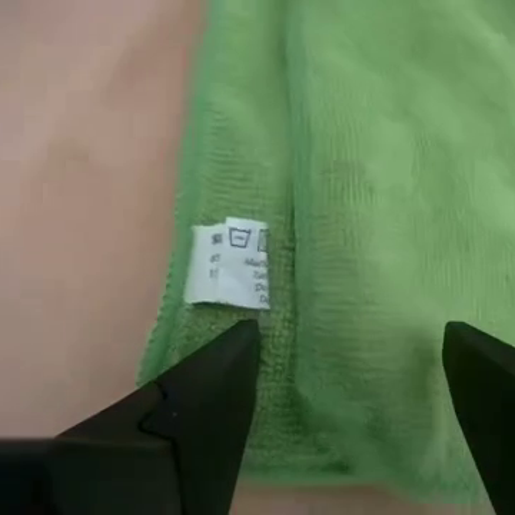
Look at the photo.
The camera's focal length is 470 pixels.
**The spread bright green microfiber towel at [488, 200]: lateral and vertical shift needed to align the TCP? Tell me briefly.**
39 mm right and 25 mm up, then it's aligned.

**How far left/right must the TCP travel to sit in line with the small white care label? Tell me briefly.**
About 30 mm left, I think.

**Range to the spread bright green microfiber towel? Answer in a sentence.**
It's 131 mm away.

